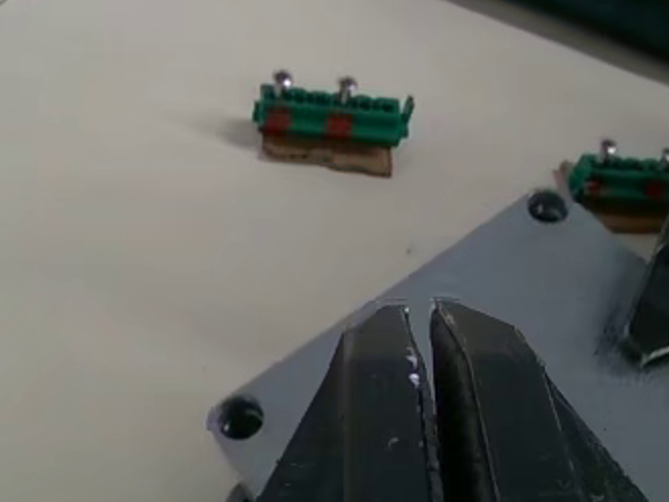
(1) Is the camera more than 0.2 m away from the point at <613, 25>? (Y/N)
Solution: Y.
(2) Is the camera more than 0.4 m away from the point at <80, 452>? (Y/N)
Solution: N.
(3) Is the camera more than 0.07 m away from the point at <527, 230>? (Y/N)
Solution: Y.
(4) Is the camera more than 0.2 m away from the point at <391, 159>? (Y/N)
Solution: Y.
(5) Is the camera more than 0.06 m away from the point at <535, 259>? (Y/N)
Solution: Y.
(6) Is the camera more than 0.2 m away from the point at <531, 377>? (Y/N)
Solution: N.
